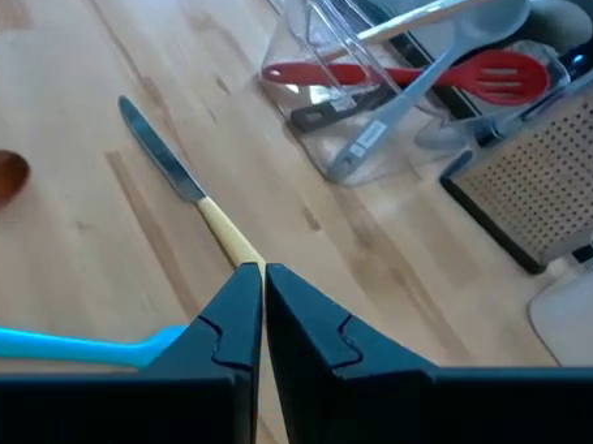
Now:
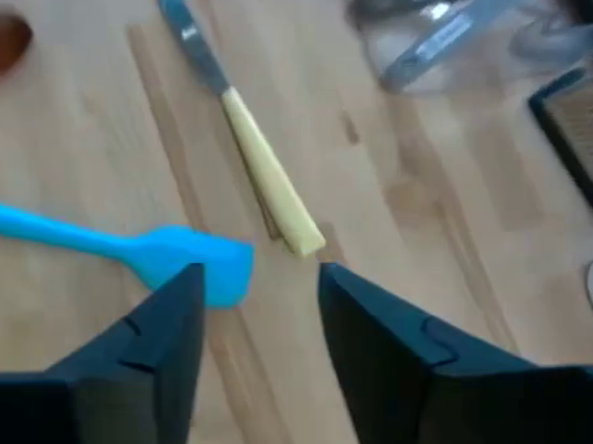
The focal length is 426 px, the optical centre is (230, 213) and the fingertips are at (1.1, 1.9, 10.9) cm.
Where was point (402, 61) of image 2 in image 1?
[339, 161]
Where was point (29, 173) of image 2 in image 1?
[32, 293]
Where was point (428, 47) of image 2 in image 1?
[357, 148]
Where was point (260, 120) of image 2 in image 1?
[235, 221]
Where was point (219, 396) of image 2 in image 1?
out of view
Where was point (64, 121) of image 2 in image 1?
[62, 240]
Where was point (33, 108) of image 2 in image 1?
[31, 230]
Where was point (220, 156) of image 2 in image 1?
[206, 257]
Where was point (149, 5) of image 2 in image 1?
[124, 136]
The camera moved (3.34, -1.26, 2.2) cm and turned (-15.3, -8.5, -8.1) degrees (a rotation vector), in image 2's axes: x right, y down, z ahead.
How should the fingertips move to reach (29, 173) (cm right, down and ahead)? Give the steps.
In image 1: (32, 293)
Lens distortion: small
With the camera's turn undone = (32, 293) rotated by (15.3, 8.5, 8.1) degrees = (105, 155)
Disparity in x = 105 - 29 = 76 px
Pixels from centre = 105 - 230 = -125 px
Depth = (focal length * move right - pixels from centre * move ahead) / disparity = (426 * 3.34 - (-125) * 2.2) / 76 = (1422.84 - (-275)) / 76 = 1697.84 / 76 = 22.3 cm
Right of the camera = (x - centre x) * depth / focal length = (29 - 230) * 22.3 / 426 = -10.5 cm
Down from the camera = (y - centre y) * depth / focal length = (173 - 213) * 22.3 / 426 = -2.1 cm
Offset = (right, down, depth) - fingertips = (-10.5, -2.1, 22.3) - (1.1, 1.9, 10.9) = (-11.6, -4.0, 11.4) cm
If I closed now, would that point be between the fingertips? no
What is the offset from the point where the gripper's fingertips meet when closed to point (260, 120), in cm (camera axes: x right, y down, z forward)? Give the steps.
In image 1: (235, 221)
Lens distortion: small
With the camera's turn undone = (235, 221) rotated by (15.3, 8.5, 8.1) degrees = (307, 110)
Disparity in x = 307 - 260 = 47 px
Pixels from centre = 307 - 230 = 77 px
Depth = (focal length * move right - pixels from centre * move ahead) / disparity = (426 * 3.34 - 77 * 2.2) / 47 = (1422.84 - 169.4) / 47 = 1253.44 / 47 = 26.7 cm
Right of the camera = (x - centre x) * depth / focal length = (260 - 230) * 26.7 / 426 = 1.9 cm
Down from the camera = (y - centre y) * depth / focal length = (120 - 213) * 26.7 / 426 = -5.8 cm
Offset = (right, down, depth) - fingertips = (1.9, -5.8, 26.7) - (1.1, 1.9, 10.9) = (0.8, -7.7, 15.8) cm
If I closed now, would that point be between the fingertips? no
